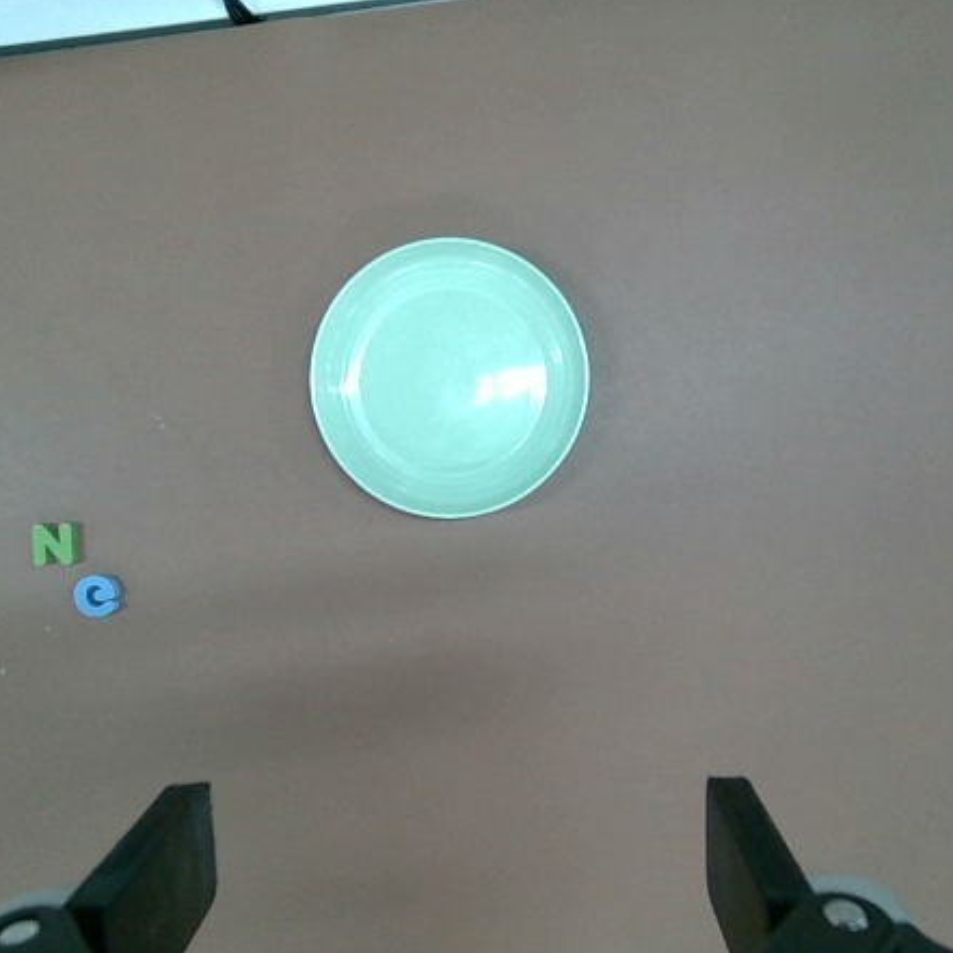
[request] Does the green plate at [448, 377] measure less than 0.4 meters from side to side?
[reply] Yes.
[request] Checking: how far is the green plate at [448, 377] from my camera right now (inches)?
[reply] Roughly 24.1 inches from the viewpoint.
